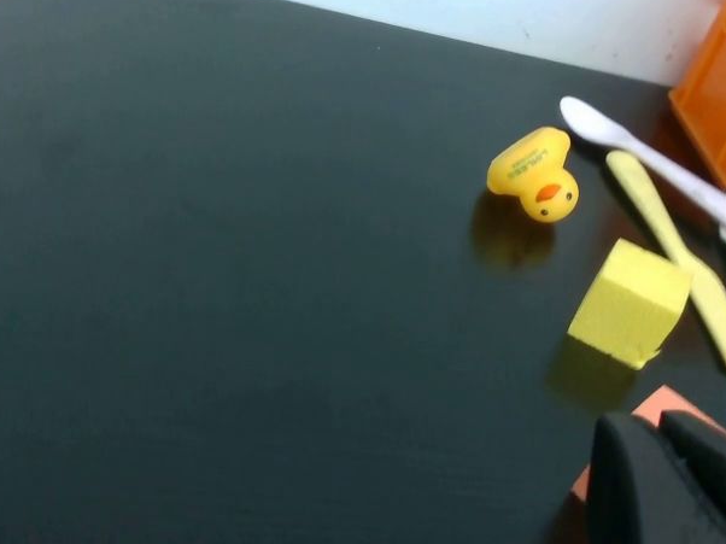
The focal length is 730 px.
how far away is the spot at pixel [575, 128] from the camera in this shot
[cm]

48.4 cm

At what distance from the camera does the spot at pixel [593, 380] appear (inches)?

12.1 in

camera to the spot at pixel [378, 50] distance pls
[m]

0.522 m

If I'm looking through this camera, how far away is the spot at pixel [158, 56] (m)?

0.441 m

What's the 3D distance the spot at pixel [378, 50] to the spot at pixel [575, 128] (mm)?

149 mm

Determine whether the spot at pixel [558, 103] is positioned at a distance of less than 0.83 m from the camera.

yep

